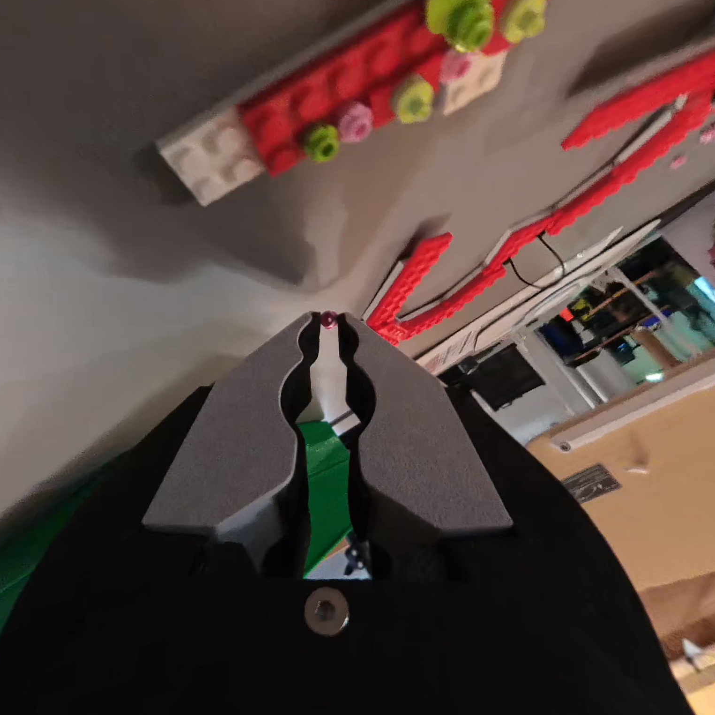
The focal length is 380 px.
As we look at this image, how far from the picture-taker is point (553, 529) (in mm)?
67

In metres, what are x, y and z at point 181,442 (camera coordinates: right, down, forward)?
(-0.038, 0.018, 0.079)

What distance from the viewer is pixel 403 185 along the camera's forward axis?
122mm

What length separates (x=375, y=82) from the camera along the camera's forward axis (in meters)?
0.073

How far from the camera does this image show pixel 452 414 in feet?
0.294

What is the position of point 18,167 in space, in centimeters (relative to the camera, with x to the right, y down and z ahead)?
(-5.5, -3.1, 5.7)

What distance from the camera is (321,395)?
318mm

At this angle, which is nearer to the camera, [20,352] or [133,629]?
[133,629]

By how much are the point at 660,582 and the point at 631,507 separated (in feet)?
0.363

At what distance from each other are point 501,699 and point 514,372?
2938mm

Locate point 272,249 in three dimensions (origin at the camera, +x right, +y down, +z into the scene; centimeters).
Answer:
(-2.6, -3.3, 11.3)

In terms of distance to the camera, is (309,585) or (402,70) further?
(402,70)

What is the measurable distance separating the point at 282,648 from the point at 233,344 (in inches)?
4.70

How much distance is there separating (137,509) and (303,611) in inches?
1.40

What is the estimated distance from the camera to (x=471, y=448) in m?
0.081

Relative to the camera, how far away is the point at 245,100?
0.226 feet

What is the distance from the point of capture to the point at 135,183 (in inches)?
2.76

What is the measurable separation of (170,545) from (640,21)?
0.596 ft

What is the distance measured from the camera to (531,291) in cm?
40.9

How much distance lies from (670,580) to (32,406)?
68.8cm
